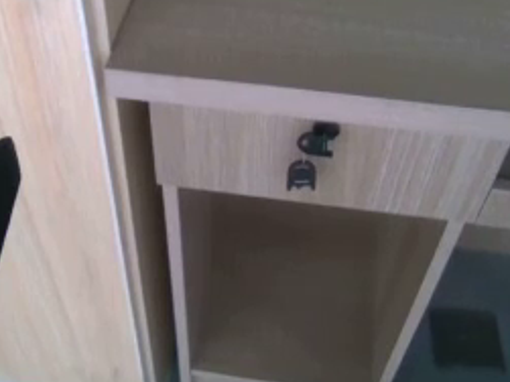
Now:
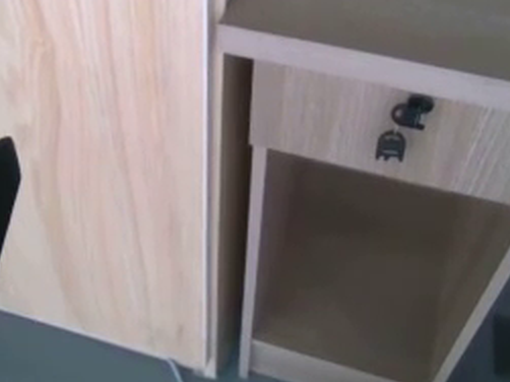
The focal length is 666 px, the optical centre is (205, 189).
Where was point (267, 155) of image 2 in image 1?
[177, 193]
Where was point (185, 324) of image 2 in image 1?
[120, 365]
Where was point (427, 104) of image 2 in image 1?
[333, 131]
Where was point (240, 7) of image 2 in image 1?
[127, 46]
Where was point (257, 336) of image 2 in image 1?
[195, 366]
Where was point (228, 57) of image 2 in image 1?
[121, 101]
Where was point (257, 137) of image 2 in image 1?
[164, 176]
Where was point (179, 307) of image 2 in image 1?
[111, 350]
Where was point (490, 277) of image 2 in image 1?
[418, 285]
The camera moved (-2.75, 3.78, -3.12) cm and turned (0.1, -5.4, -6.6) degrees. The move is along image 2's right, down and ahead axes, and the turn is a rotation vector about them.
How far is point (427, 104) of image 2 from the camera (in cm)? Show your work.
Match in image 1: (333, 131)
Lens distortion: small
With the camera's turn undone = (333, 131) rotated by (-0.1, 5.4, 6.6) degrees = (405, 150)
Shift in y = 150 - 104 = 46 px
Pixels from centre = 150 - 189 = -39 px
Depth = (focal length * move down - pixels from centre * move ahead) / shift = (666 * 3.78 - (-39) * (-3.12)) / 46 = (2517.48 - 121.68) / 46 = 2395.8 / 46 = 52.1 cm
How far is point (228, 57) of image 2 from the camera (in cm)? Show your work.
Match in image 1: (121, 101)
Lens distortion: small
With the camera's turn undone = (121, 101) rotated by (-0.1, 5.4, 6.6) degrees = (195, 97)
Shift in y = 97 - 57 = 40 px
Pixels from centre = 97 - 189 = -92 px
Depth = (focal length * move down - pixels from centre * move ahead) / shift = (666 * 3.78 - (-92) * (-3.12)) / 40 = (2517.48 - 287.04) / 40 = 2230.44 / 40 = 55.8 cm
